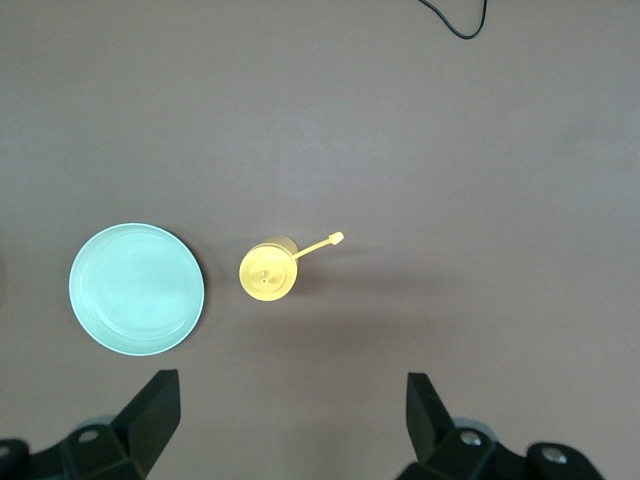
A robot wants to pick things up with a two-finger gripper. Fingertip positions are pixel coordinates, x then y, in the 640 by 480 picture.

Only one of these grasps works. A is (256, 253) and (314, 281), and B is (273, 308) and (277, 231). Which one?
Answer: B

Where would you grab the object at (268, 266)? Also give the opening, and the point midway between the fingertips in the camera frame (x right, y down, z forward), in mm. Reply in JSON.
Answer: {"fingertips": [[244, 242], [305, 281]], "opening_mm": 82, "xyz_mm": [-54, 24, 442]}

